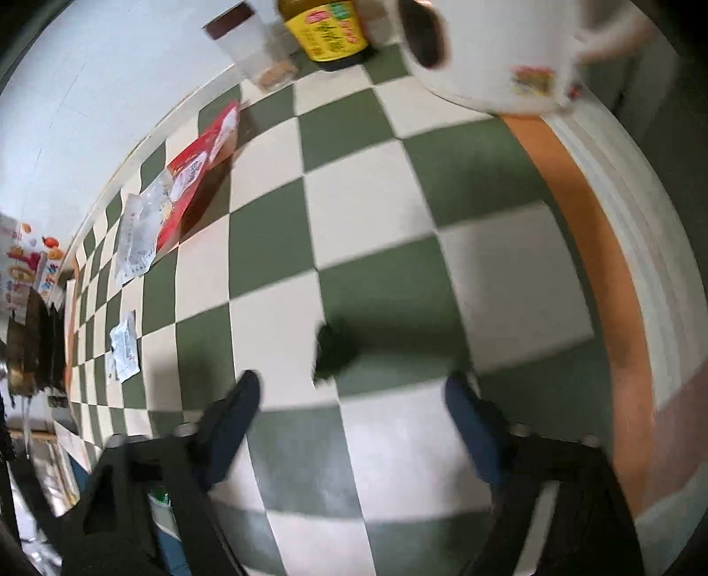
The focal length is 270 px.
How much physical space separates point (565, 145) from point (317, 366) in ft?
0.73

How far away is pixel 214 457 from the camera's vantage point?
6.3 centimetres

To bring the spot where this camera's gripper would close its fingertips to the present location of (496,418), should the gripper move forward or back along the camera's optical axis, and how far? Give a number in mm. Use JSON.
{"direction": "back", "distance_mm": 53}

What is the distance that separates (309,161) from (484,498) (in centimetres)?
25.2

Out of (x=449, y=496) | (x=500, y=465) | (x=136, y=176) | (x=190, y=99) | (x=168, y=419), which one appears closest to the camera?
(x=500, y=465)

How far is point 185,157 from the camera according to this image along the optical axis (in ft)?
0.86

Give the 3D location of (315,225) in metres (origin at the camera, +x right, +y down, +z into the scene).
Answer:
(-0.025, -0.051, 0.176)

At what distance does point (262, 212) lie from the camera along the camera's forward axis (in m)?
0.20

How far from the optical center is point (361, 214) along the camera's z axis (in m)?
0.17

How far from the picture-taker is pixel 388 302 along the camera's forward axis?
149mm

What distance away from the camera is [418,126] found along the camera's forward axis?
0.539ft

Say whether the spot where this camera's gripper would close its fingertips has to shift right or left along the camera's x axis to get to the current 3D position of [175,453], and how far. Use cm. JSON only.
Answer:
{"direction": "left", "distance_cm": 5.1}

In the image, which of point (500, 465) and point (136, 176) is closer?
point (500, 465)

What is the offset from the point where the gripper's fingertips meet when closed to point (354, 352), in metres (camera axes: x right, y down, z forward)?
(-0.001, -0.009, 0.021)

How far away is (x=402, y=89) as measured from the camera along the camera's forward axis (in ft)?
0.58

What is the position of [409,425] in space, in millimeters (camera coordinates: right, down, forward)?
(29, 64, 131)

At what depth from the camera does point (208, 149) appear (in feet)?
0.81

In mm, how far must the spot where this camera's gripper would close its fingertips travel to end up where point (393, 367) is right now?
23

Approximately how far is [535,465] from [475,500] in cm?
8.6

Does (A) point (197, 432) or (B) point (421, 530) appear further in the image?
(B) point (421, 530)

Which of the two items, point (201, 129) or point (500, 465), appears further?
point (201, 129)

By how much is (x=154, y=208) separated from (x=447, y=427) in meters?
0.37

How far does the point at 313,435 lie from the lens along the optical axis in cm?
14.7

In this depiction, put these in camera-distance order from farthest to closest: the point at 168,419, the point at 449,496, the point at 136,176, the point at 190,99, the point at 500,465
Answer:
the point at 136,176 > the point at 190,99 > the point at 168,419 > the point at 449,496 > the point at 500,465

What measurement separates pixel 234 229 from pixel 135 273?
0.17 meters

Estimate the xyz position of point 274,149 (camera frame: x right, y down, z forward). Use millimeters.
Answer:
(-70, -135, 208)

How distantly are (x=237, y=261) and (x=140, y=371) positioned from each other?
0.17 metres
